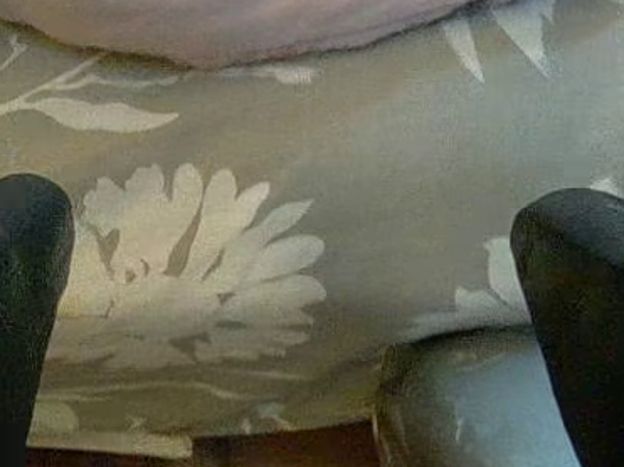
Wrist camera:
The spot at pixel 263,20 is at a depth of 19.8 cm.
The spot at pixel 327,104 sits 21.3 cm from the camera.
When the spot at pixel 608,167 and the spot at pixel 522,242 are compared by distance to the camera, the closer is the spot at pixel 522,242.
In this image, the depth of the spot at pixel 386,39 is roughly 21.3 cm.
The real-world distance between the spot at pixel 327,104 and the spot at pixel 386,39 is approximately 2.7 cm.
